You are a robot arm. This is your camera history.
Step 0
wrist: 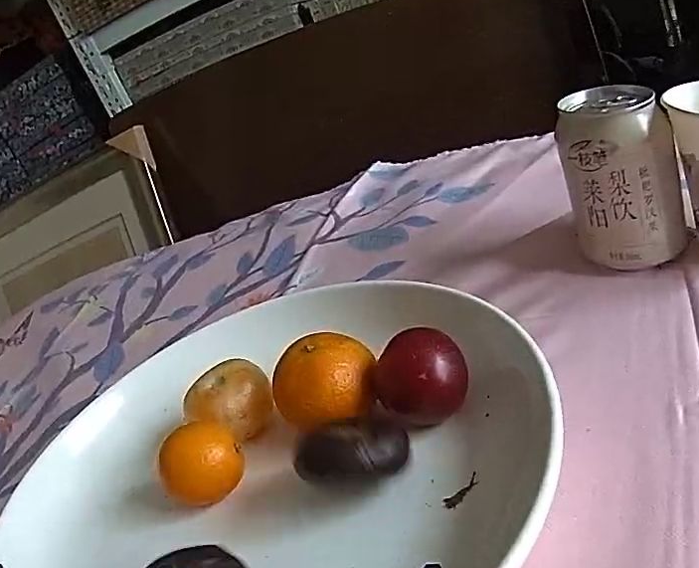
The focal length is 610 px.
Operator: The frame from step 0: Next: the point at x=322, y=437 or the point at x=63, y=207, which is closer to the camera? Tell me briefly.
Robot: I'd say the point at x=322, y=437.
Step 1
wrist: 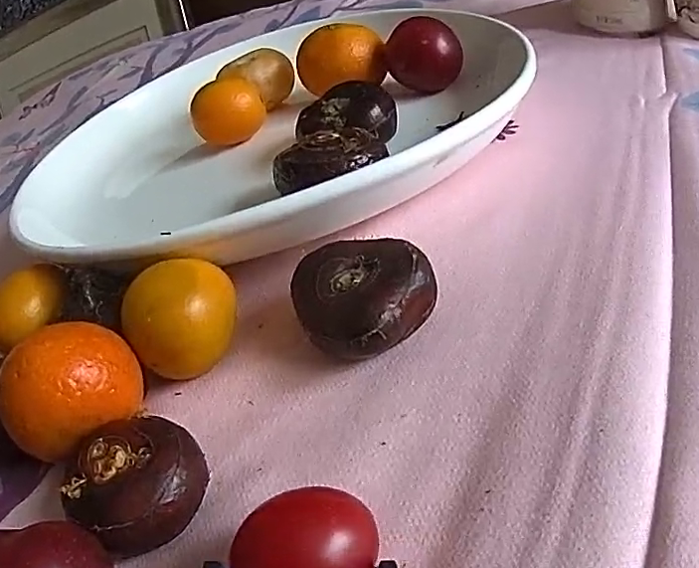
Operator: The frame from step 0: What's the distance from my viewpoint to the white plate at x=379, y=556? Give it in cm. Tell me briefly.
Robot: About 19.8 centimetres from the camera.
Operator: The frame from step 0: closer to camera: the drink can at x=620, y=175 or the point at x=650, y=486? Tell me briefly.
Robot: Should be the point at x=650, y=486.
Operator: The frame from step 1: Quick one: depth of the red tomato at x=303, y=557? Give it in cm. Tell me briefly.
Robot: The red tomato at x=303, y=557 sits about 10.7 centimetres away.
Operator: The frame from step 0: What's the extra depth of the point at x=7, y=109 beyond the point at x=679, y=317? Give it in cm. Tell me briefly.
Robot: That's about 102.1 centimetres.
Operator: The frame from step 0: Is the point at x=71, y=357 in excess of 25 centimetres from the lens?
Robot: yes
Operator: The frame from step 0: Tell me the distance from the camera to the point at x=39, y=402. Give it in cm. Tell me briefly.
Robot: Approximately 43.5 centimetres.
